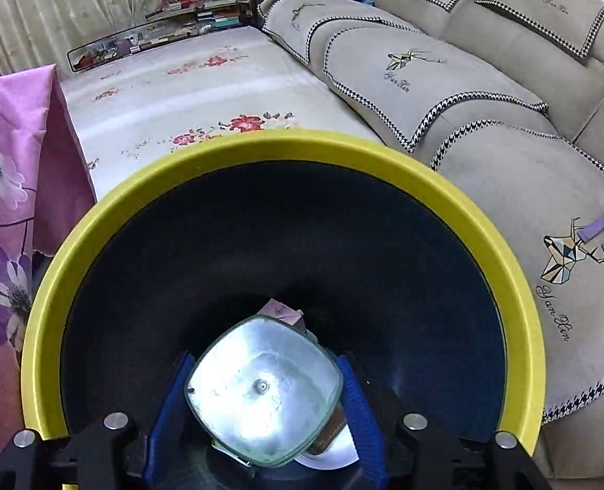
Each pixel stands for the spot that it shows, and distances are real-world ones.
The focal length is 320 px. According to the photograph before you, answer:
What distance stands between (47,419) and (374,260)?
19.0 cm

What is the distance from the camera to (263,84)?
3.900ft

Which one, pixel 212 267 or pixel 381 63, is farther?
pixel 381 63

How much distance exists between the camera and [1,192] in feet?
0.43

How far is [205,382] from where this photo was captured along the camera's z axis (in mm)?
101

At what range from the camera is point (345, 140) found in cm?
17.4

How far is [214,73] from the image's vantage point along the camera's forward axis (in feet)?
4.22

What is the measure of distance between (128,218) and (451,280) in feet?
0.57

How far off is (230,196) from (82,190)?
301 millimetres

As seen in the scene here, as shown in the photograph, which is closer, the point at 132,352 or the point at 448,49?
the point at 132,352

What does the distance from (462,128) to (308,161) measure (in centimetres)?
59.8

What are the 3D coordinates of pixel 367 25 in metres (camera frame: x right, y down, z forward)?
(0.263, -0.809, 0.969)

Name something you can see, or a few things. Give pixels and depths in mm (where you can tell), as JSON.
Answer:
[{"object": "clear square-bottomed plastic container", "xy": [262, 389]}, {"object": "yellow-rimmed bin", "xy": [293, 144], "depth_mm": 175}]

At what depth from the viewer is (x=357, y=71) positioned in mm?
886

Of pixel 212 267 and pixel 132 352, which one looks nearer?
pixel 132 352

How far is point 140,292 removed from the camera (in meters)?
0.17

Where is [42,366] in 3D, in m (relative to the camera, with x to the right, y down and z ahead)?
(-0.106, 0.048, 0.093)

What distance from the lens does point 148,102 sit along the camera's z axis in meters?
1.15
